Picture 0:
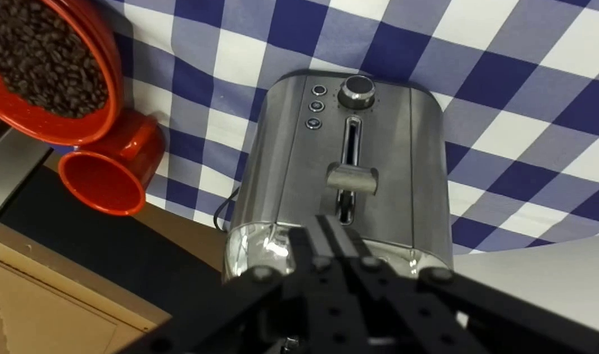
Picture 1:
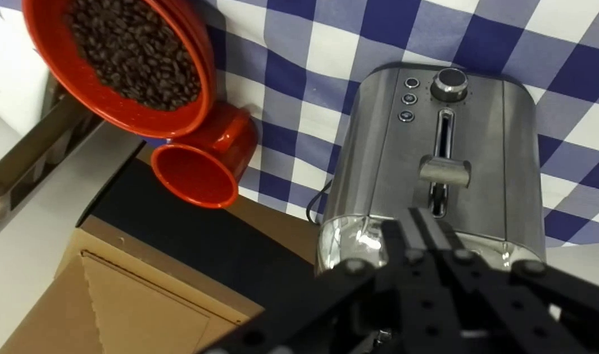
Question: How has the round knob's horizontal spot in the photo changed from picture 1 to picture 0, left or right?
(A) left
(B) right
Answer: A

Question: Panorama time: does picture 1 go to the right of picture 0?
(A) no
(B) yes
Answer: A

